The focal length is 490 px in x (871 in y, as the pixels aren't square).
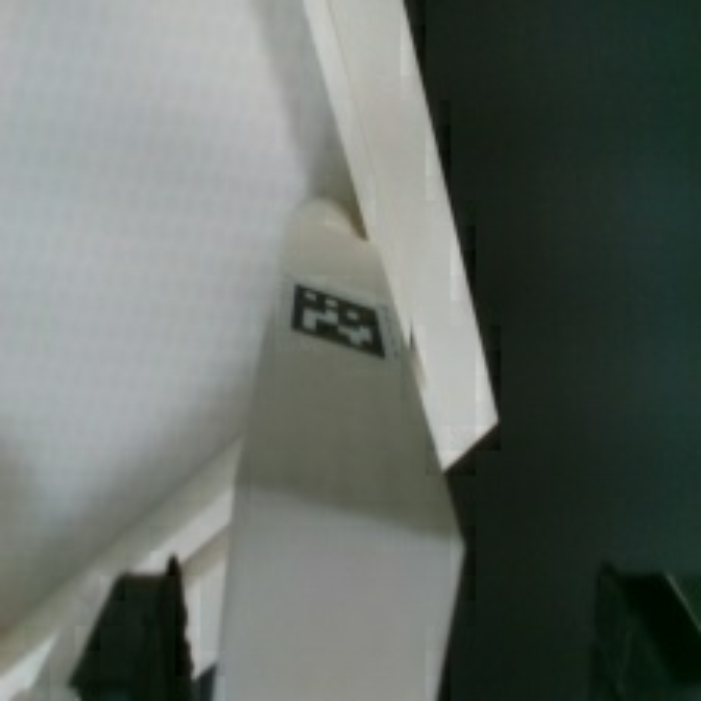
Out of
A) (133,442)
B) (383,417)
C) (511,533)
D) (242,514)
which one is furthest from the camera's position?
(511,533)

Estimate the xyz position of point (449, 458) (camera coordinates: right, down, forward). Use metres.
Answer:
(0.033, 0.023, 0.174)

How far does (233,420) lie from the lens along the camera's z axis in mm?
196

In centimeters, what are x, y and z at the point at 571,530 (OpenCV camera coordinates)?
(9.5, 4.6, 22.0)

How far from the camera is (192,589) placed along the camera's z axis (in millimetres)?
178

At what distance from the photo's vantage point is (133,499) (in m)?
0.20

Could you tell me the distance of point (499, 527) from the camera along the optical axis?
0.708 feet

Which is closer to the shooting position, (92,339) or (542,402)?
(92,339)

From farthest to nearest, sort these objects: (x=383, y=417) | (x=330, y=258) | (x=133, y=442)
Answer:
(x=133, y=442)
(x=330, y=258)
(x=383, y=417)

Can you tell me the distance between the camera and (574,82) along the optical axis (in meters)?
0.18

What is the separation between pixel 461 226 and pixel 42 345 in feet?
0.52

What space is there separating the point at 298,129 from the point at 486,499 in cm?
11.7

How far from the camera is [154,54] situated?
17.0 cm

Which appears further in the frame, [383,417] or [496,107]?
[496,107]

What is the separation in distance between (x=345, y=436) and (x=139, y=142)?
0.438ft

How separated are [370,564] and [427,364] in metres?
0.11

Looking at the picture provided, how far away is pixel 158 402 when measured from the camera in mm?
192

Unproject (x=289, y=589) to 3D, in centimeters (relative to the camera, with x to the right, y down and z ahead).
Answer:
(-0.8, 1.8, 6.3)

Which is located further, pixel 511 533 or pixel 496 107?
pixel 511 533

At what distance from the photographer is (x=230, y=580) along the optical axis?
63mm

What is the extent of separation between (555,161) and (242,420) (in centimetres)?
13.4

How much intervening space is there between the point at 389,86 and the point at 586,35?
0.274 feet

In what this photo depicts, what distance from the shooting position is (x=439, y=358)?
0.17 m
